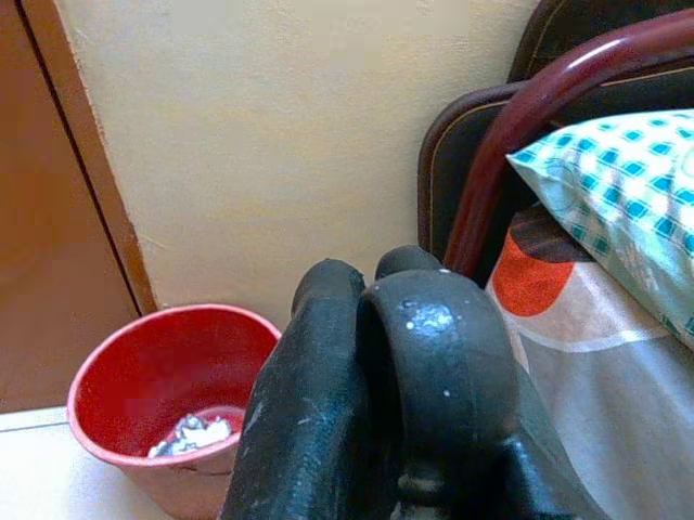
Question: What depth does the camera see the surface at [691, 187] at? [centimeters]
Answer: 33.9 cm.

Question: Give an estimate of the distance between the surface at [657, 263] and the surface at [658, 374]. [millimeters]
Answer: 89 mm.

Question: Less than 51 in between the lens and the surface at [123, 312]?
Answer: Yes.

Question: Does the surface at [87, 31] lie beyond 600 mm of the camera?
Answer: No.

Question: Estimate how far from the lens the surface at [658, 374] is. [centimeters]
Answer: 34.6 cm.

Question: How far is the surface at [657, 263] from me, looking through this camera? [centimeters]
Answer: 34.1 cm.

